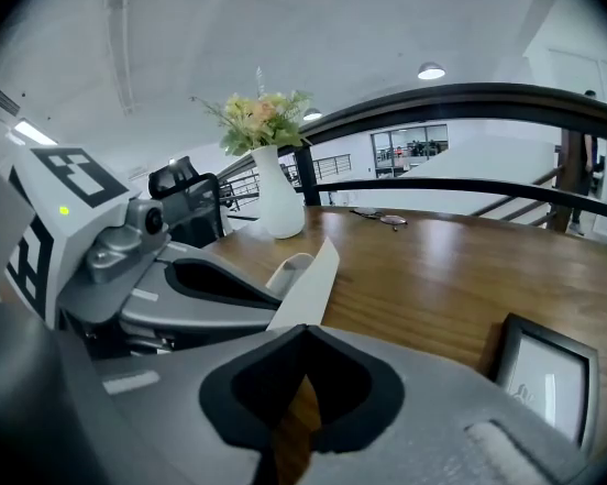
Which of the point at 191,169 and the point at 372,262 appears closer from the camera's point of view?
the point at 372,262

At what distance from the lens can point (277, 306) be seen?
115 millimetres

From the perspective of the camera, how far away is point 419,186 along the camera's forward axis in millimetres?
382

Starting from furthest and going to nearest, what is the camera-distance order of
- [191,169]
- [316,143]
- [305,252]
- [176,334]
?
[191,169]
[316,143]
[305,252]
[176,334]

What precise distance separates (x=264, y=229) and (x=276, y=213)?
0.14 meters

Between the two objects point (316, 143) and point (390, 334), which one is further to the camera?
point (316, 143)

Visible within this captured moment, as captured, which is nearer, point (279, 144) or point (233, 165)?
point (279, 144)

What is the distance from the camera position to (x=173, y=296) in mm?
77

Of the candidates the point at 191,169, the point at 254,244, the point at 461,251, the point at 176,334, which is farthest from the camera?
the point at 191,169

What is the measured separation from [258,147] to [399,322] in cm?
35.9

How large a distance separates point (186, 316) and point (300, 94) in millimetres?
338

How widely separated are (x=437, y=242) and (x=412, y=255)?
59 millimetres

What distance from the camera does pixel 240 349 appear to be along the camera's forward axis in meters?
0.07

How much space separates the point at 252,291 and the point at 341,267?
0.15 m

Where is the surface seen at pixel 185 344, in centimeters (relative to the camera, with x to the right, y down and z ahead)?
(-6.5, 5.6, 7.2)

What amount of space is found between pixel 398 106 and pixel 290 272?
0.45 metres

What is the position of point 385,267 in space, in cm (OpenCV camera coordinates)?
(10.9, 3.4, 20.6)

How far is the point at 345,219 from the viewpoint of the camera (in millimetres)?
390

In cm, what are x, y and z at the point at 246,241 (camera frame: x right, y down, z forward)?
(-14.9, -0.3, 42.7)

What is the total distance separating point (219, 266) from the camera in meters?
0.12

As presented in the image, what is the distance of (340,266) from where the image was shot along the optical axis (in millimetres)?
234

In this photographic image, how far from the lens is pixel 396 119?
0.33 metres

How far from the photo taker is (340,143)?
18.054 ft
